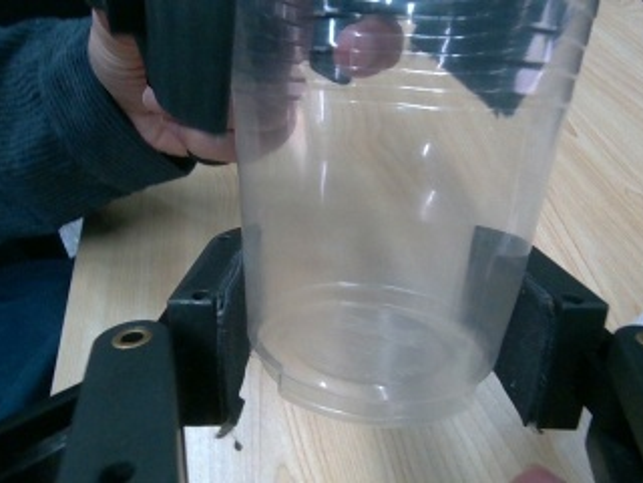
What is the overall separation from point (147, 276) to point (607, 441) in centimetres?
28.3

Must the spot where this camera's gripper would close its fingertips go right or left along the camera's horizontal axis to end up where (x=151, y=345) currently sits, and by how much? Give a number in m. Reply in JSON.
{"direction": "left", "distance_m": 0.035}

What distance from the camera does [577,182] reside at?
33.0cm

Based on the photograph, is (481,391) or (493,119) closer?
(493,119)

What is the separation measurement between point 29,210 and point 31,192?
0.89 inches

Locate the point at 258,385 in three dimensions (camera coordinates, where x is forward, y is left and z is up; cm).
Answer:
(24.8, 3.6, -8.2)

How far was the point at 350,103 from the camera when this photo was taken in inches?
2.54

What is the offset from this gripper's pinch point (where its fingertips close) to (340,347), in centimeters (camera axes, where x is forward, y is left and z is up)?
(-3.1, 0.5, -1.3)

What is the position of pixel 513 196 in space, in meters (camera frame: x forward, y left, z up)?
(0.073, -0.032, 0.008)

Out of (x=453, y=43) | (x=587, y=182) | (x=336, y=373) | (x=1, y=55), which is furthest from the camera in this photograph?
(x=587, y=182)

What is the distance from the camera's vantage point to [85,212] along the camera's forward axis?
0.262m

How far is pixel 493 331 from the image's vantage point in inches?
3.23

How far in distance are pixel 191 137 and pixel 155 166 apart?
0.253ft

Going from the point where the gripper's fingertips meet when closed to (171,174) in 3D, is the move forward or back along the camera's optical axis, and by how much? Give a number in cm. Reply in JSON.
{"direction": "forward", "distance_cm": 13.3}

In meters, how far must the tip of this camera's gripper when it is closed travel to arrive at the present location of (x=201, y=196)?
0.255

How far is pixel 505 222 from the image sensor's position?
0.244ft

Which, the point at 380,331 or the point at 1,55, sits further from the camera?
the point at 1,55

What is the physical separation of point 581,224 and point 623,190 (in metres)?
0.053

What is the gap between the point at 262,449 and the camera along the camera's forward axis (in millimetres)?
227

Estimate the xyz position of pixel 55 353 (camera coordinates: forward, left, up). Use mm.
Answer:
(274, 169, -71)

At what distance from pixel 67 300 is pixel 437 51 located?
1.050ft

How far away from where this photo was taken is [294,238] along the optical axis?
75 millimetres

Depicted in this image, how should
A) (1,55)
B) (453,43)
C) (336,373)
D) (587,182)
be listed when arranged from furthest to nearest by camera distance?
(587,182), (1,55), (336,373), (453,43)

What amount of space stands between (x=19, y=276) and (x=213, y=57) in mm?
343

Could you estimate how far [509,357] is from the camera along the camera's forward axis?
3.54 inches

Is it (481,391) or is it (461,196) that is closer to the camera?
(461,196)

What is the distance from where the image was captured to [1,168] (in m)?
0.229
